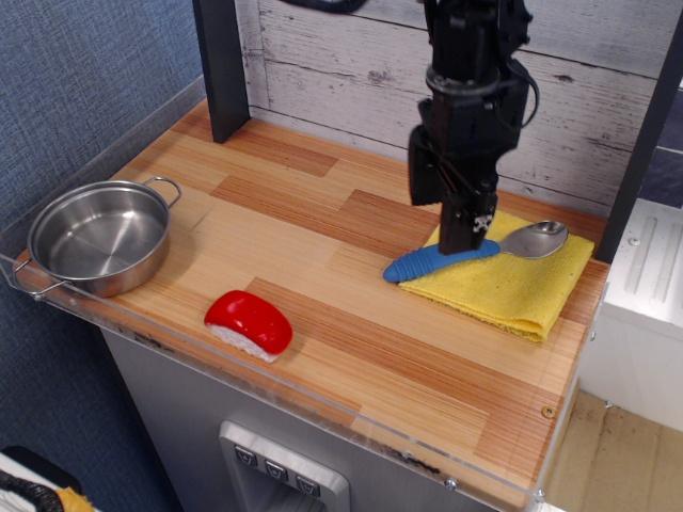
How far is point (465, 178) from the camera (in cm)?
35.9
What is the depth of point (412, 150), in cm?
42.4
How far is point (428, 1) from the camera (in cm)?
33.2
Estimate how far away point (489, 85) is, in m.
0.34
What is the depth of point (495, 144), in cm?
37.6
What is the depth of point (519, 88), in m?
0.35
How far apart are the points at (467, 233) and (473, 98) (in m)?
0.09
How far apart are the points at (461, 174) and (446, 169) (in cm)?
3.4
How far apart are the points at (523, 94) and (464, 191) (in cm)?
6.1
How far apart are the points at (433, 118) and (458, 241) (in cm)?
7.6
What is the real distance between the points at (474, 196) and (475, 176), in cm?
1.2
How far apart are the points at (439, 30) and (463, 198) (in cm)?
9.2
